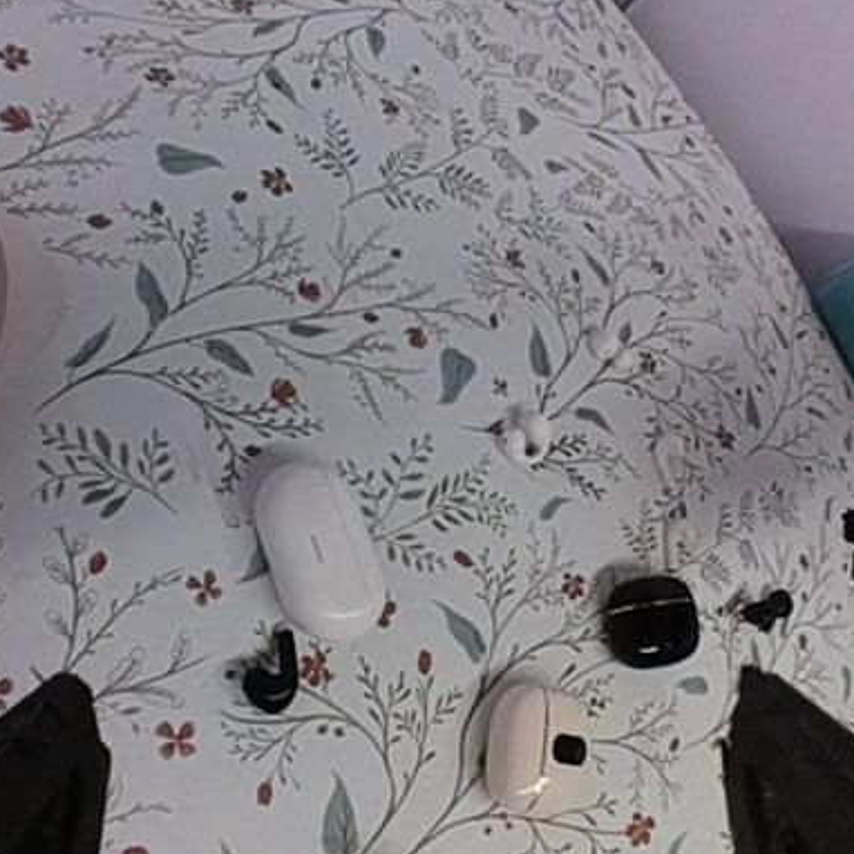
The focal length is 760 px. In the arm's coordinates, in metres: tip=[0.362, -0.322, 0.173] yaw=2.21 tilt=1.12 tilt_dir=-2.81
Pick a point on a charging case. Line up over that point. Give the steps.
Charging case: at (311, 526)
Going straight down, the gripper lands at: (142, 742)
Error right in the picture ~ 0.045 m
Error up in the picture ~ 0.079 m
Picture right, in the arm's axes = (cos(yaw), sin(yaw)) = (cos(2.21), sin(2.21)) = (-0.597, 0.803)
Picture up, in the arm's axes = (-sin(yaw), cos(yaw)) = (-0.803, -0.597)
Move = error right * picture right + error up * picture up = 0.045 * (-0.597, 0.803) + 0.079 * (-0.803, -0.597) = (-0.090, -0.011) m
Goal = tip + move = (0.362, -0.322) + (-0.090, -0.011) = (0.272, -0.333) m
Length of the move = sqrt((-0.090)**2 + (-0.011)**2) = 0.091 m
Lined up before moving (within 0.02 m)? 0.091 >= 0.02, so no
